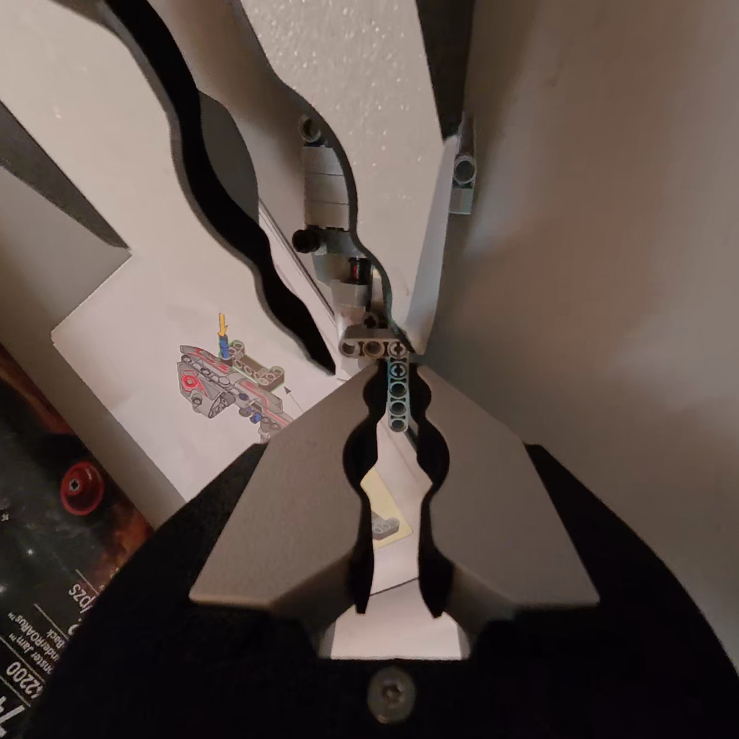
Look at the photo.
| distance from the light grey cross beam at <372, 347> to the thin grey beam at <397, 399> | 2.0cm |
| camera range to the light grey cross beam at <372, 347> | 14.0cm |
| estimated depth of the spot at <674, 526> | 15.9cm |
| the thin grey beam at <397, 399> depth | 14.2cm |
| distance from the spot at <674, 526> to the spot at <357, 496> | 15.8cm |
